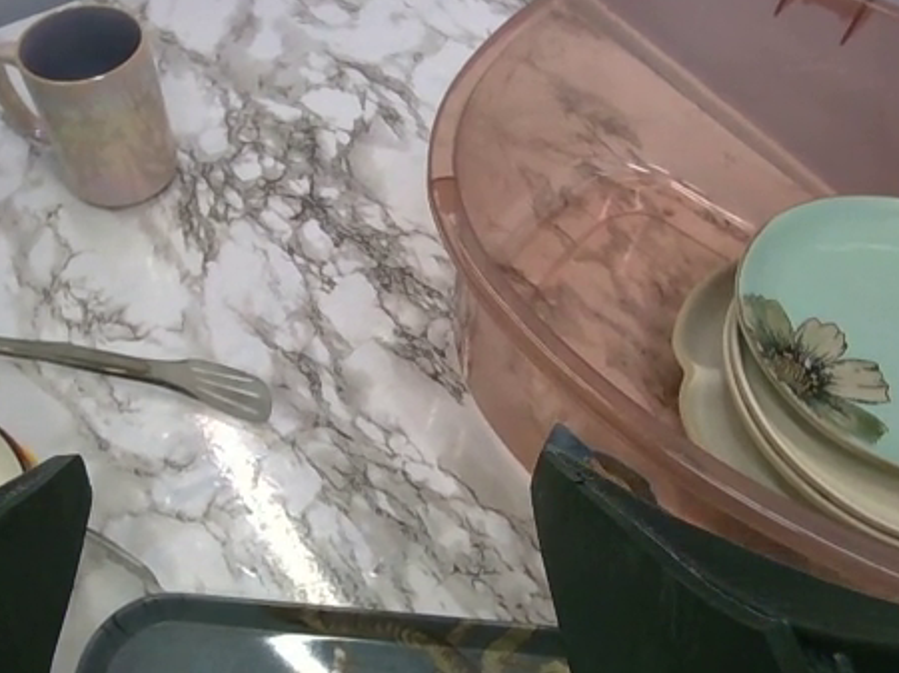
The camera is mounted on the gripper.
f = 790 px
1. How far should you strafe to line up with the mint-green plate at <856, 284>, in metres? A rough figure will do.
right by 0.31 metres
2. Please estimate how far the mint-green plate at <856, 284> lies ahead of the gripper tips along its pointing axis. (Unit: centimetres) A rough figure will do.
24 centimetres
